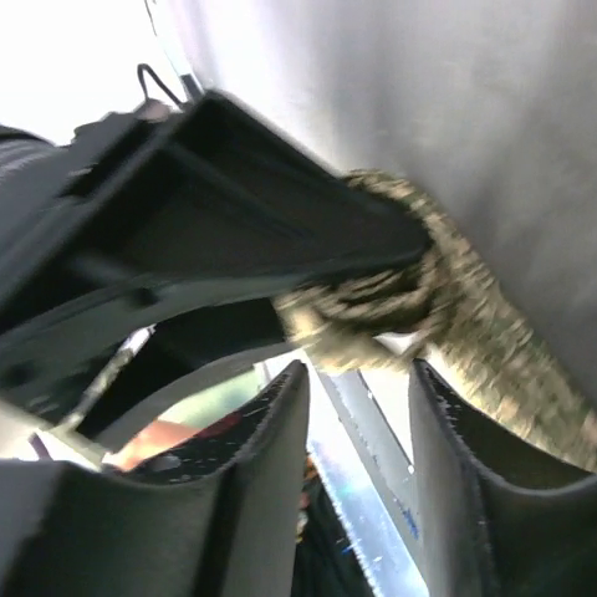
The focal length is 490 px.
Q1. How far should the end effector advance along its axis to be level with the fabric @ (444, 299)? (in centimeters) Round it.
A1. ~1 cm

Q2. With a tolerance of 4.9 cm, is the gripper pointed at the fabric @ (444, 299)? Yes or no?
A2. yes

